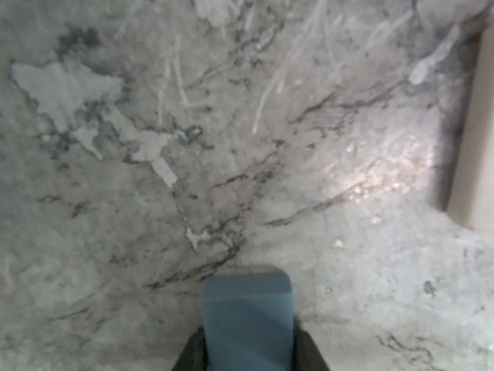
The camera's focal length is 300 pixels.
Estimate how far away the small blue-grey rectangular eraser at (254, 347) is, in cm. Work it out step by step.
Actual size ≈ 2.3 cm
Edges: (207, 350), (292, 346)
Size in pixels = sqrt((292 - 207)^2 + (350 - 346)^2) = 85 px
Depth = focal length * actual size / size in pixels = 300 * 2.3 / 85 = 8.1 cm
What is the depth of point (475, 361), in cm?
9.8
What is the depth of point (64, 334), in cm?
9.3
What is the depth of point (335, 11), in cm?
6.9
